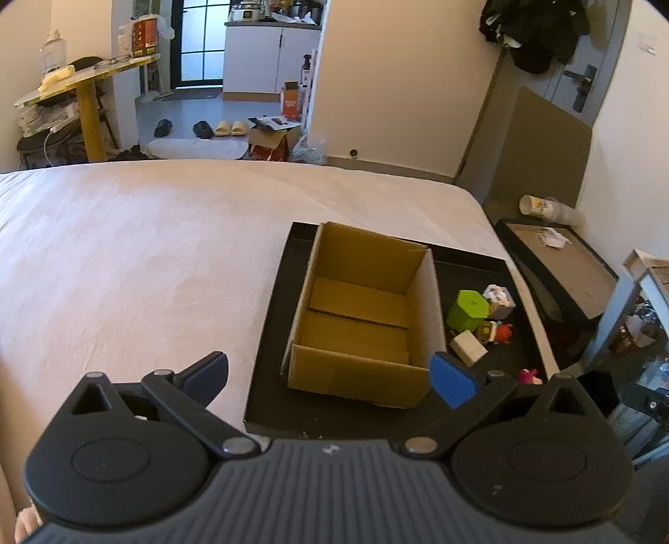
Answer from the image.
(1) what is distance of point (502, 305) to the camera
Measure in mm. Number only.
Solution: 430
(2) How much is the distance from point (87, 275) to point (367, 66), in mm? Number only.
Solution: 1450
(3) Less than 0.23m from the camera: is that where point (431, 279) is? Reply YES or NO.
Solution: NO
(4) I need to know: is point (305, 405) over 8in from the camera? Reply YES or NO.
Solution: YES
